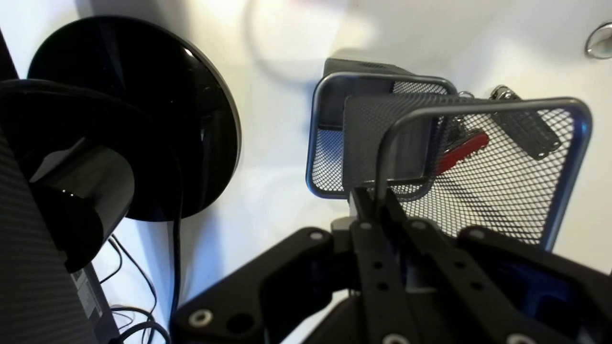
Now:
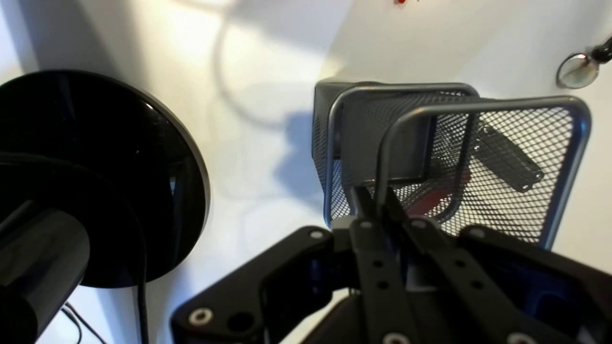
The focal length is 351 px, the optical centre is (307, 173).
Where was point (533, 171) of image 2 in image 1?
[551, 139]
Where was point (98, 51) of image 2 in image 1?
[146, 0]
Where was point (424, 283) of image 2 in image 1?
on the gripper
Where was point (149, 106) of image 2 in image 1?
[190, 53]
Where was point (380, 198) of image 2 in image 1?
on the gripper
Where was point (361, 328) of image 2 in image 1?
on the gripper
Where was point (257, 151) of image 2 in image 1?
[286, 104]
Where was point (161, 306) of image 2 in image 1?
[191, 241]
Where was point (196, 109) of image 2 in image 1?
[233, 60]
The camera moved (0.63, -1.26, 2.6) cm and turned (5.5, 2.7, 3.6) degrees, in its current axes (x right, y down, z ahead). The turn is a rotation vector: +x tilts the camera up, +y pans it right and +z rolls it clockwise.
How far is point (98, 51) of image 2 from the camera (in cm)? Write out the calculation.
Same point in image 1: (146, 0)
Lens distortion: small
Corrected for the turn = (146, 0) rotated by (-5.5, -2.7, -3.6) degrees = (123, 47)
Disparity in x = 123 - 98 = 25 px
Pixels from centre = 123 - 307 = -184 px
Depth = (focal length * move right - pixels from centre * move ahead) / disparity = (351 * 0.63 - (-184) * 2.6) / 25 = (221.13 - (-478.4)) / 25 = 699.53 / 25 = 28.0 cm
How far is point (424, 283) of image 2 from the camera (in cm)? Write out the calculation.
Same point in image 1: it moves with the camera, so can't triangulate
Depth by eye ≈ 10.7 cm
